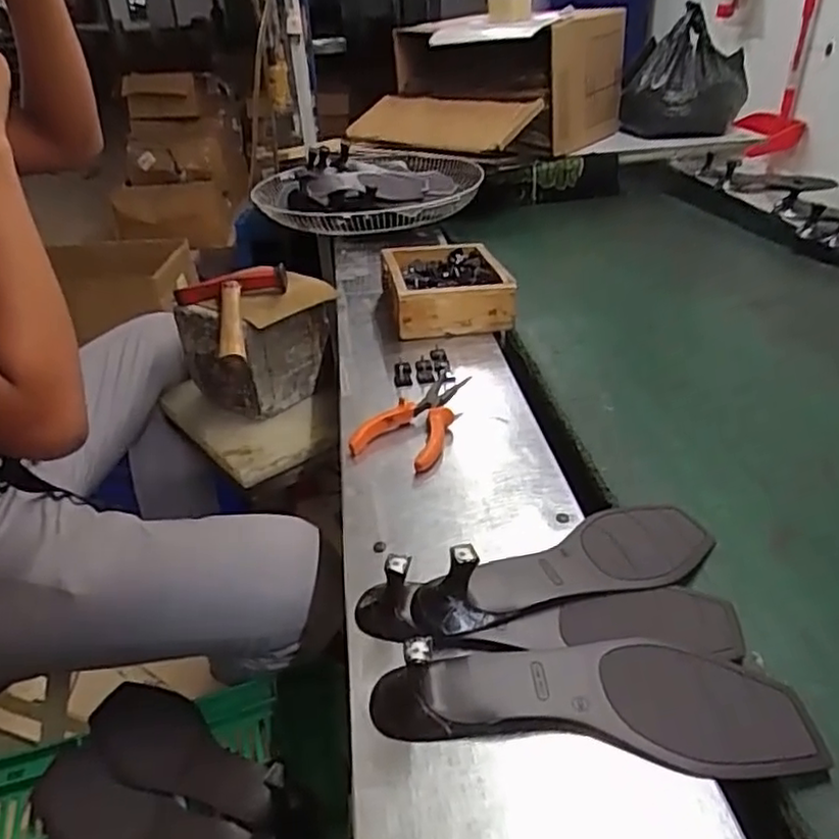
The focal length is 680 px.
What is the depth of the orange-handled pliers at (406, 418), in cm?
68.3
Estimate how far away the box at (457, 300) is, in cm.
92.4
